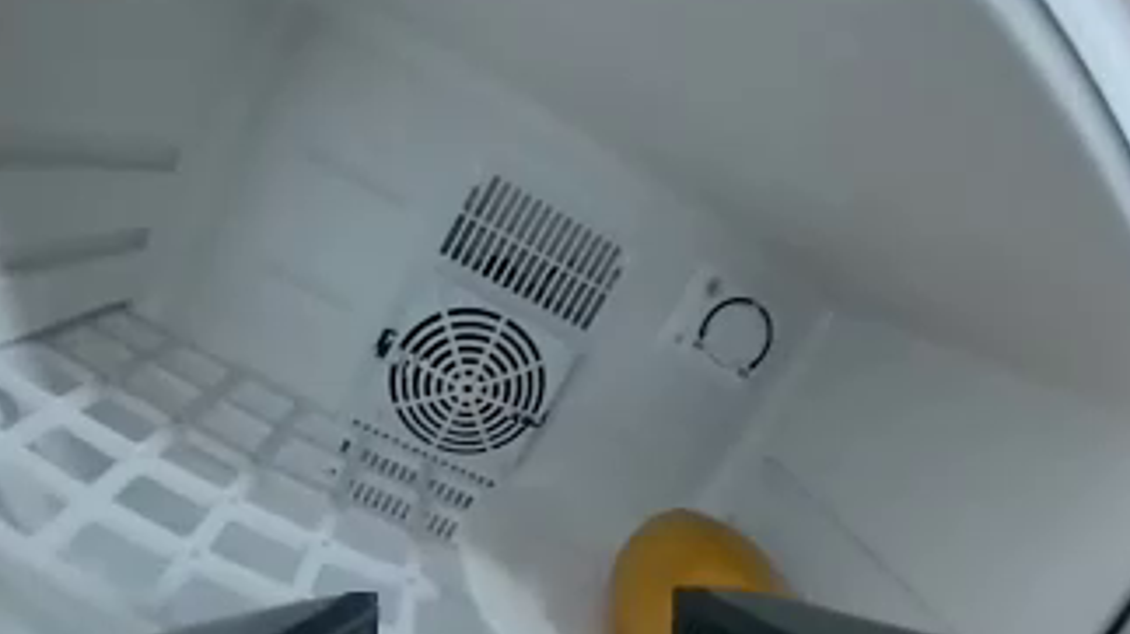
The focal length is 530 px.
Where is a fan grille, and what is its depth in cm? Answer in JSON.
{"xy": [467, 380], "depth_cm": 26.2}
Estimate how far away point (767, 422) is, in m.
0.284
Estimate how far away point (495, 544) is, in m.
0.234
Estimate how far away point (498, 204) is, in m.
0.249
